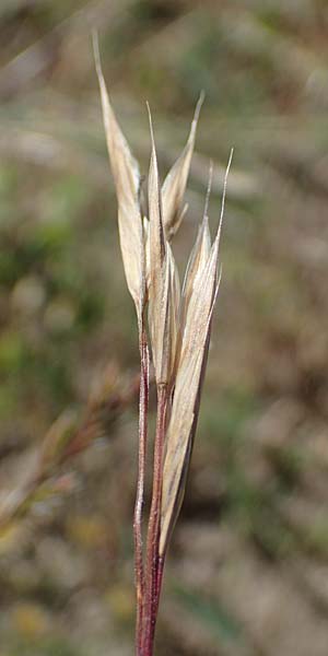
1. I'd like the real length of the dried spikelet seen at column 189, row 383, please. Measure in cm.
2 centimeters
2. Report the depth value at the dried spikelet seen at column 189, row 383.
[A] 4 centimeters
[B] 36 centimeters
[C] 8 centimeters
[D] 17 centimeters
C
